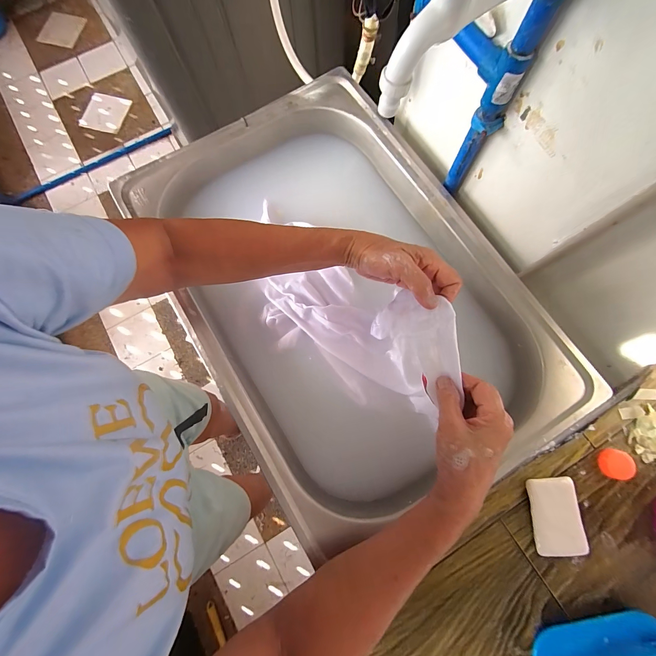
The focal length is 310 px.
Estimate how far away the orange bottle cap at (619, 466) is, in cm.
34.7
